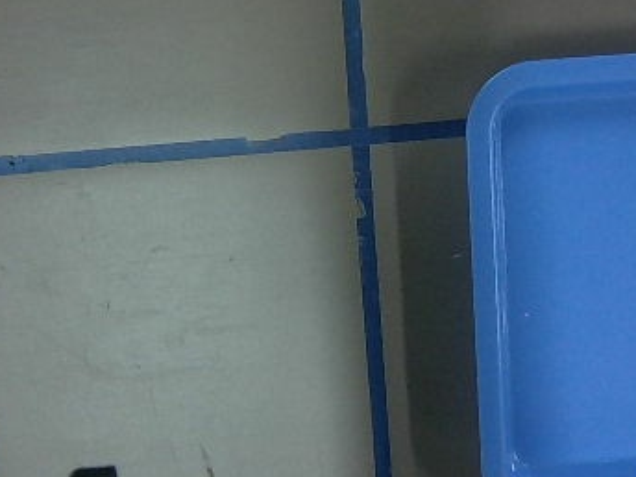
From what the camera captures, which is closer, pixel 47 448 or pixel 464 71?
pixel 464 71

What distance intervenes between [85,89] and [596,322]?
1.059ft

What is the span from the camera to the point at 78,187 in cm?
48.3

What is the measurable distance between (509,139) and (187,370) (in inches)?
9.02

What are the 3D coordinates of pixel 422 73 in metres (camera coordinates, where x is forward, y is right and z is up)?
(0.477, 0.059, 0.093)

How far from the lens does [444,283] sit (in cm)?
50.3

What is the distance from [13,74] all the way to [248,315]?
0.19m

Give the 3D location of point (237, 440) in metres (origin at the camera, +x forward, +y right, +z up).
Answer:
(0.519, -0.048, -0.120)

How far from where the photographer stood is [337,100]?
1.570 feet

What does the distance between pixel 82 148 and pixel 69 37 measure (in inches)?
2.44

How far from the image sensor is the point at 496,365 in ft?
1.58

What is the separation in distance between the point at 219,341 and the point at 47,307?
0.331ft

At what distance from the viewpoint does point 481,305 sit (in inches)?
18.66

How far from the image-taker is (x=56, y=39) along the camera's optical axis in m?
0.47

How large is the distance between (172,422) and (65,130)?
182 mm

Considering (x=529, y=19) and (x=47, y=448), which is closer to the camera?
(x=529, y=19)

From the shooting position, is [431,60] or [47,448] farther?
[47,448]

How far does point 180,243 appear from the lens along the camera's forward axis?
492 millimetres

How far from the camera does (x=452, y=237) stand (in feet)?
1.63

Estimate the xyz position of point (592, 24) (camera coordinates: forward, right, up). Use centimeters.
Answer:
(47.5, 15.4, 12.0)

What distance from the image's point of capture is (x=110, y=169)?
482 mm
